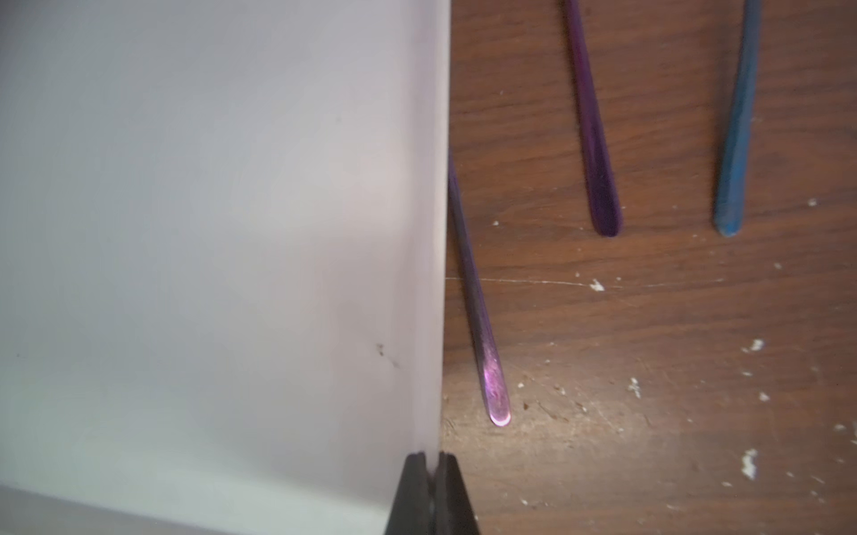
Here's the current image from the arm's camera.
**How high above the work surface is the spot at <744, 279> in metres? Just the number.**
0.000

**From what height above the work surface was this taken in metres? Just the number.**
0.141

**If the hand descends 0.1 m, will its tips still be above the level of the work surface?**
Nope

